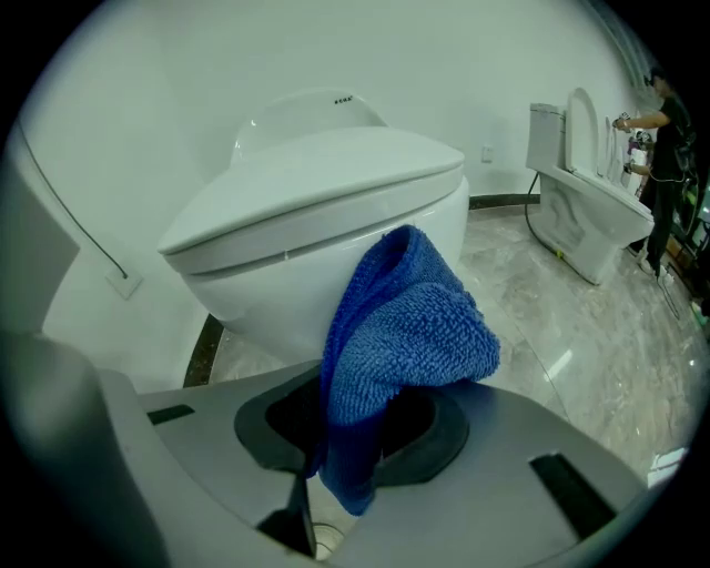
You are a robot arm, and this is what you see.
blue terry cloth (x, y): (x=405, y=316)
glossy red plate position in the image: Not in the image
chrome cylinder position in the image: Chrome cylinder not found
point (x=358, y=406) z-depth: 63 mm
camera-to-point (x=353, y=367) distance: 66 mm
